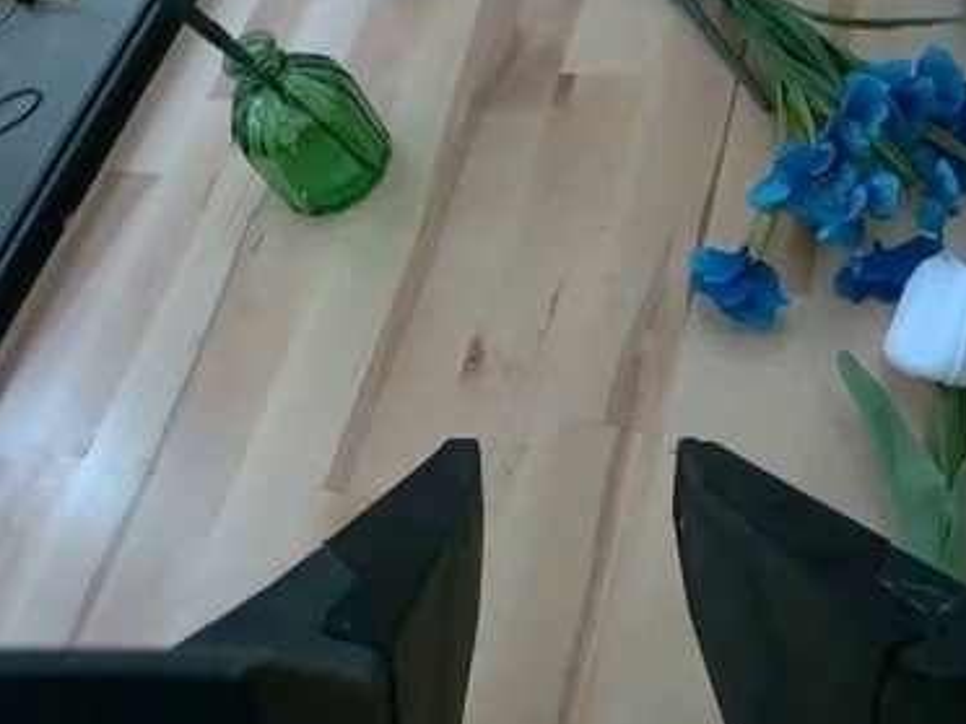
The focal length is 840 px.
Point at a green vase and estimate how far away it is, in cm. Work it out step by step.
Location: (315, 141)
Endpoints: (241, 40), (360, 198)
Apparent size = √((360 − 241)² + (198 − 40)²) = 198 px
Actual size ≈ 8.8 cm
Depth = focal length × actual size / apparent size = 840 × 8.8 / 198 = 37.3 cm
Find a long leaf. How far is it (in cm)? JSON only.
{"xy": [915, 478], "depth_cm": 26.0}
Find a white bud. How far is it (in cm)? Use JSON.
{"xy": [943, 330], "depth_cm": 26.8}
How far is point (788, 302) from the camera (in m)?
0.304
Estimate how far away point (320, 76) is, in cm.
38.6
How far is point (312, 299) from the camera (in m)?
0.395
